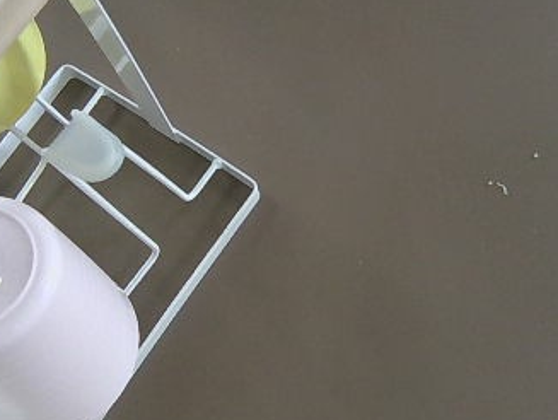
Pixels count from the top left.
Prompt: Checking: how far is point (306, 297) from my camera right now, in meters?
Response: 0.41 m

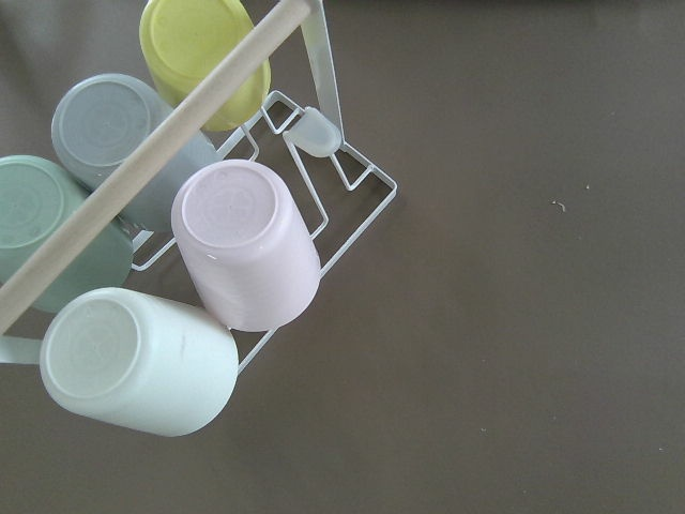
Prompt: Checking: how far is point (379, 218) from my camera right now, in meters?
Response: 0.39 m

